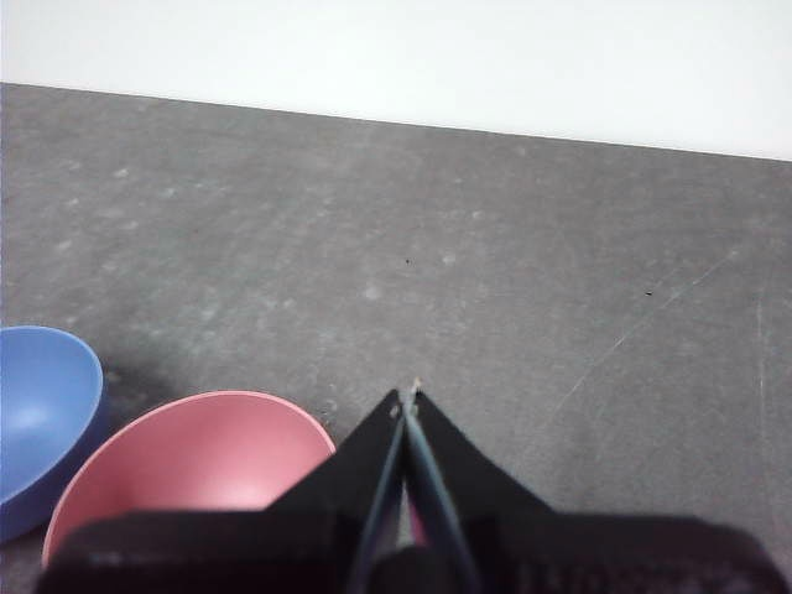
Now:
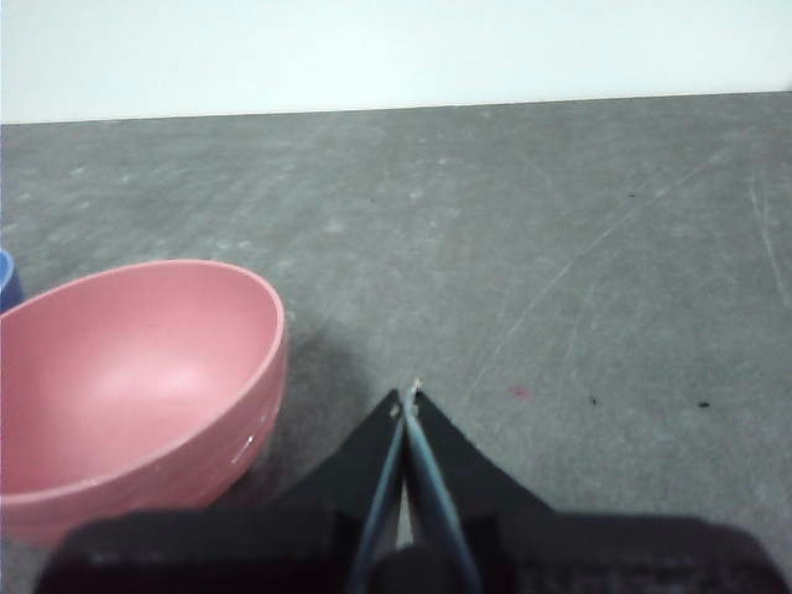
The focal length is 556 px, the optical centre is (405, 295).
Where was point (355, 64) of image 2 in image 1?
[398, 80]
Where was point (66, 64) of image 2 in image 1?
[104, 39]
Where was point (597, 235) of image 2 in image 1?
[611, 343]
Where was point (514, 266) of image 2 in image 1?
[533, 372]
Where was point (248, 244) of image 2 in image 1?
[292, 304]
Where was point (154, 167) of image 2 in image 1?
[196, 179]
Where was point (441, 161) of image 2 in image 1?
[474, 215]
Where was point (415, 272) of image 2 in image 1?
[444, 366]
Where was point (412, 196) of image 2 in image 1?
[445, 260]
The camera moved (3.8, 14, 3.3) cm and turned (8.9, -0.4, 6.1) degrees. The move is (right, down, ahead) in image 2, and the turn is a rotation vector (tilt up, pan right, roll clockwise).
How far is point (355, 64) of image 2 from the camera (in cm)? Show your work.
Same point in image 1: (398, 80)
Lens distortion: small
With the camera's turn undone = (398, 80) rotated by (-8.9, 0.4, -6.1) degrees = (385, 176)
Disparity in y = 176 - 64 = 112 px
Pixels from centre = 176 - 295 = -119 px
Depth = (focal length * move down - pixels from centre * move ahead) / disparity = (556 * 14 - (-119) * 3.3) / 112 = (7784 - (-392.7)) / 112 = 8176.7 / 112 = 73.0 cm
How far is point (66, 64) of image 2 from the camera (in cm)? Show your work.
Same point in image 1: (104, 39)
Lens distortion: small
With the camera's turn undone = (104, 39) rotated by (-8.9, 0.4, -6.1) degrees = (105, 169)
Disparity in y = 169 - 64 = 105 px
Pixels from centre = 169 - 295 = -126 px
Depth = (focal length * move down - pixels from centre * move ahead) / disparity = (556 * 14 - (-126) * 3.3) / 105 = (7784 - (-415.8)) / 105 = 8199.8 / 105 = 78.1 cm
